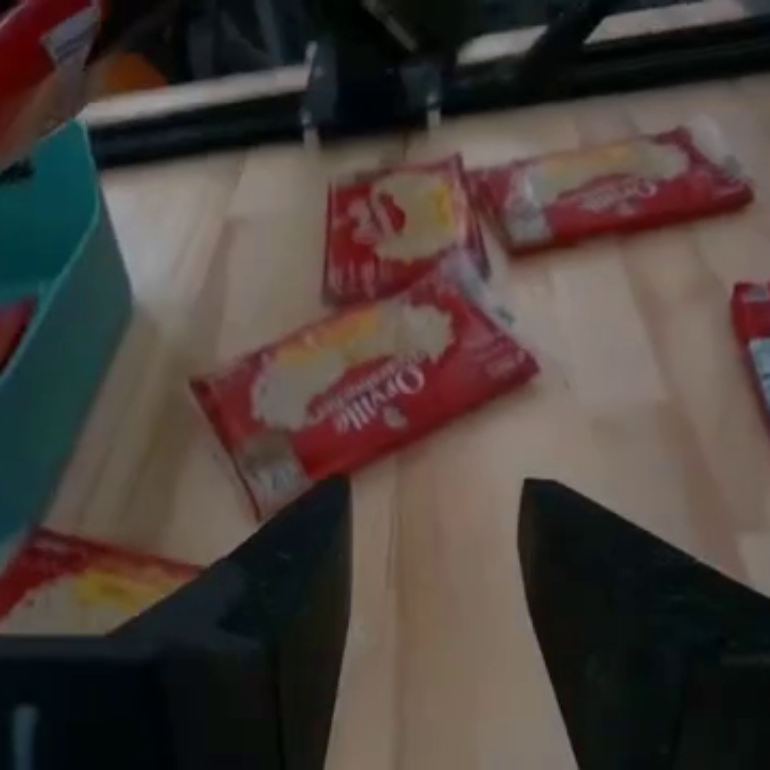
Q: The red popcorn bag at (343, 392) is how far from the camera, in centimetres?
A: 35.8 cm
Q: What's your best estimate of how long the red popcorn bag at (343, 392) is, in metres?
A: 0.168 m
